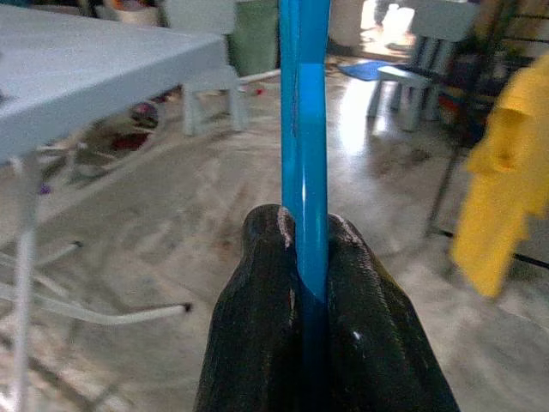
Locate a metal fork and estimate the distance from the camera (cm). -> I don't see the metal fork anywhere in the frame.
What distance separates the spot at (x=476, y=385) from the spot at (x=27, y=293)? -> roughly 96.4 cm
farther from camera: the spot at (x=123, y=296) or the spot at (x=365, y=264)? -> The spot at (x=123, y=296) is more distant.
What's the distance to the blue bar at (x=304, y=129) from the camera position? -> It's 7.5 cm away.
